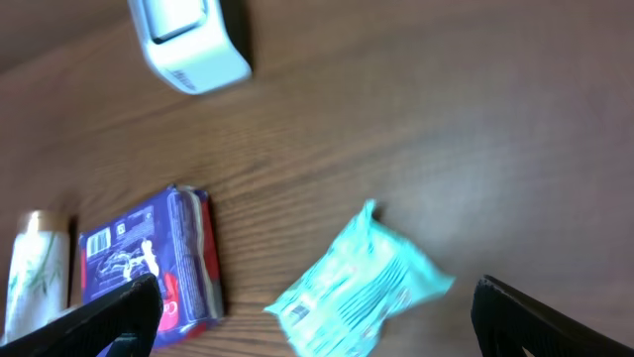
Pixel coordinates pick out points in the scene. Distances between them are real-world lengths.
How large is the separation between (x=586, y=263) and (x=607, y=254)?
13 millimetres

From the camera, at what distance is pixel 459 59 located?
0.262 m

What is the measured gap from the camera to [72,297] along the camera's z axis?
0.375 metres

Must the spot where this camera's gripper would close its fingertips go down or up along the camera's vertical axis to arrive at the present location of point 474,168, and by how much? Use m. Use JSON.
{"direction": "up", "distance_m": 0.041}

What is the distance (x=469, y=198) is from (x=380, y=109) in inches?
4.03

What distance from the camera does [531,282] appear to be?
21.2 centimetres

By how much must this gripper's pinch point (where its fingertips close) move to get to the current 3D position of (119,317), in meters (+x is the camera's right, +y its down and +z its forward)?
(-0.047, -0.001, -0.017)

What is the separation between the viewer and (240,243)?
0.304 metres

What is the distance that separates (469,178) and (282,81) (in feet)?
0.642

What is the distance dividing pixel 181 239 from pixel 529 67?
305 millimetres

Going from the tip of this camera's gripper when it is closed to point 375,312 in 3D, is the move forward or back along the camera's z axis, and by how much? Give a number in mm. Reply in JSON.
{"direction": "forward", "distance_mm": 145}

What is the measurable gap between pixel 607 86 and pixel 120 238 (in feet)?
1.306

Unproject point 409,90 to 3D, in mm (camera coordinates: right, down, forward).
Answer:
(81, -73, 272)

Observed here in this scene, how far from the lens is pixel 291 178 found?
297 mm

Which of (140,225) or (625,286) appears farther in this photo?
(140,225)

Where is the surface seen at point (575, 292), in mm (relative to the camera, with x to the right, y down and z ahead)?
(166, 73, 203)

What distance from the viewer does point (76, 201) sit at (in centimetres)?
41.0

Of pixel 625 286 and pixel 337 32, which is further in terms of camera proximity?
pixel 337 32

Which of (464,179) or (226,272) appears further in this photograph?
(226,272)

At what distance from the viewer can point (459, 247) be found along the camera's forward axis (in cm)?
23.3

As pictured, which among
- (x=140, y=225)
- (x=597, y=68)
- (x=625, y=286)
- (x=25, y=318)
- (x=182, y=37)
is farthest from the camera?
(x=25, y=318)

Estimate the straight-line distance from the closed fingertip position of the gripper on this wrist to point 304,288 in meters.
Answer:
0.180

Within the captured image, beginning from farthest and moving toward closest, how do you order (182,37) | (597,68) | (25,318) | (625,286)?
(25,318), (182,37), (597,68), (625,286)

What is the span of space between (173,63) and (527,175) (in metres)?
0.319

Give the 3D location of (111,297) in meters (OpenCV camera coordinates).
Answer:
(-0.049, 0.029, 0.078)

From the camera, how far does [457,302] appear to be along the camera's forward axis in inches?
8.90

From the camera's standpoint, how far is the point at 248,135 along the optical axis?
12.88 inches
